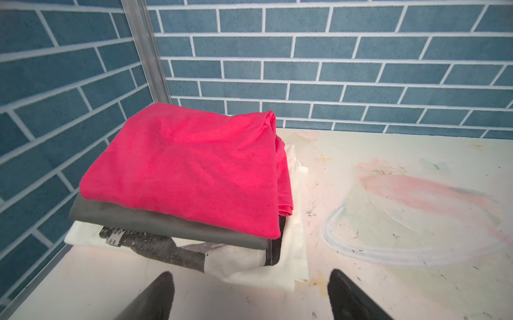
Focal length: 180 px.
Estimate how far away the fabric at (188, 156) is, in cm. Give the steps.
Real size ~ 21.5 cm
Edge pixels: (113, 140), (289, 179)
Size in the image = sqrt((289 - 113)**2 + (179 - 140)**2) = 180 px
Distance = focal length * real size / size in the image = 180 * 21.5 / 180 = 21.5 cm
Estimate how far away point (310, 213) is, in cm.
25.3
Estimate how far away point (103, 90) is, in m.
0.321
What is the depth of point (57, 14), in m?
0.248
